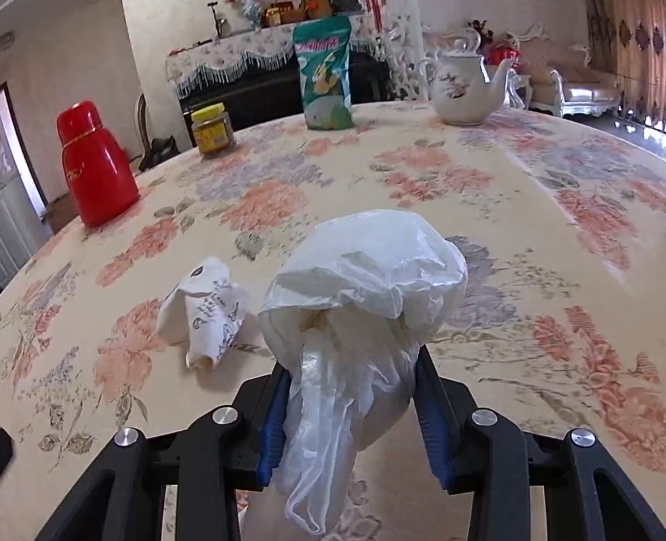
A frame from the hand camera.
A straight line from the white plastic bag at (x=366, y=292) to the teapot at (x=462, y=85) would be 59 centimeters long.
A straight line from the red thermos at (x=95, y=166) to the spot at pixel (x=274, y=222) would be 41 centimeters long.
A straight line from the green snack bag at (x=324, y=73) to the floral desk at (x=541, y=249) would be 54 centimeters long.
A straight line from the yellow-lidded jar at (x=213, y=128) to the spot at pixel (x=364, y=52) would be 218 centimeters long.
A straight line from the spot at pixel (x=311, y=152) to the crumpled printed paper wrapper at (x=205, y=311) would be 42 centimeters long.
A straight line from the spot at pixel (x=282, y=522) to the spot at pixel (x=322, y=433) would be 3 centimeters long.
